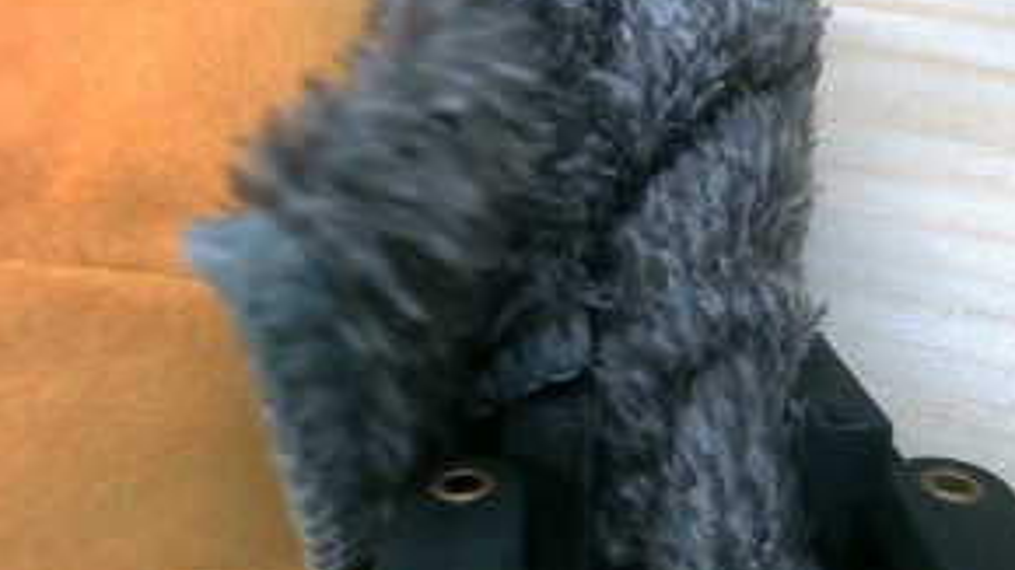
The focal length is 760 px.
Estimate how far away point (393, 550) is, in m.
0.06
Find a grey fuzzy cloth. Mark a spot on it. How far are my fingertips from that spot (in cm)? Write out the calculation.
Where the fingertips would meet: pixel (657, 358), depth ≈ 11.2 cm
Grey fuzzy cloth: pixel (519, 229), depth ≈ 8.0 cm
Ahead = object depth − fingertip depth = 8.0 − 11.2 = -3.2 cm
Right of the fingertips ≈ -1.7 cm
Down from the fingertips ≈ -1.5 cm
Total distance = √(ahead² + right² + down²) = √((-3.2)² + (-1.7)² + (-1.5)²) = 3.9 cm
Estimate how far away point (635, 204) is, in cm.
8.3
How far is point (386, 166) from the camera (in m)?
0.07
